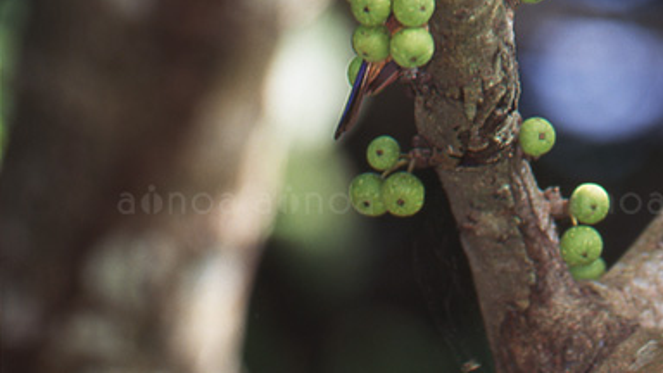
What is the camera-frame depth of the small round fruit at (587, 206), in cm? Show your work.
Edge pixels: (589, 182), (589, 225)
Real size across the view ≈ 2.3 cm
Size in the image = 225 − 182 = 43 px
Focal length ≈ 12380 px
Depth = focal length × real size / size in the image = 12380 × 2.3 / 43 = 662.2 cm
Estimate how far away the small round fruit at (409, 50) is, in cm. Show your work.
Edge pixels: (389, 47), (434, 47)
Real size across the view ≈ 2.4 cm
Size in the image = 434 − 389 = 45 px
Depth = focal length × real size / size in the image = 12380 × 2.4 / 45 = 660.3 cm
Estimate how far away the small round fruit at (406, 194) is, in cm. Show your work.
Edge pixels: (403, 170), (403, 217)
Real size across the view ≈ 2.5 cm
Size in the image = 217 − 170 = 47 px
Depth = focal length × real size / size in the image = 12380 × 2.5 / 47 = 658.5 cm
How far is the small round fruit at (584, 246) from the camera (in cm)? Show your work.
Edge pixels: (559, 246), (603, 246)
Real size across the view ≈ 2.4 cm
Size in the image = 603 − 559 = 44 px
Depth = focal length × real size / size in the image = 12380 × 2.4 / 44 = 675.3 cm
